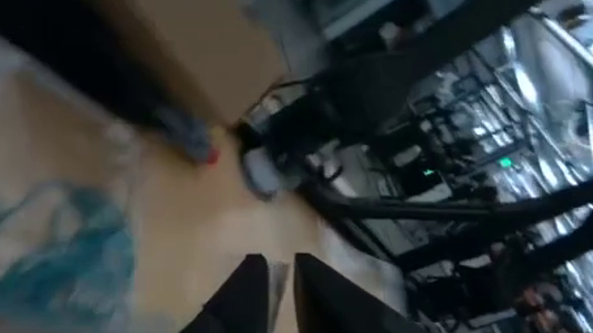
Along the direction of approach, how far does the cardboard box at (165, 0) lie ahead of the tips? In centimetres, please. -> roughly 15.0 cm
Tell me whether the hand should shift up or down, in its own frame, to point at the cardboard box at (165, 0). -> up
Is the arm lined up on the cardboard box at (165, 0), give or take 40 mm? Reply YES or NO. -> NO
